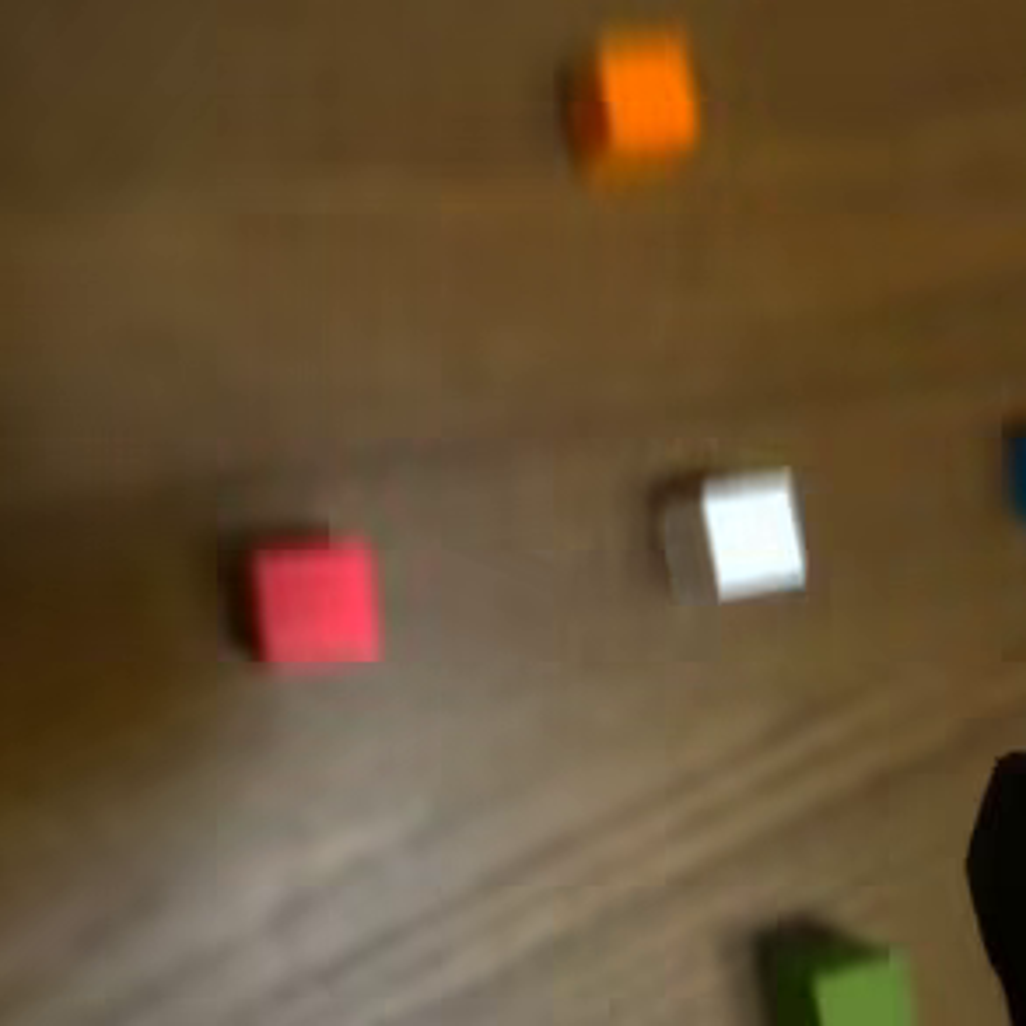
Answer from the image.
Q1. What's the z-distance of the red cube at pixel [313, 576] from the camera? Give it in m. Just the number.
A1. 0.261

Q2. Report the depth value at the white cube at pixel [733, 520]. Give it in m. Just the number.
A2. 0.291

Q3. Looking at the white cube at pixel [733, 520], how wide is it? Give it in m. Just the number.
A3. 0.033

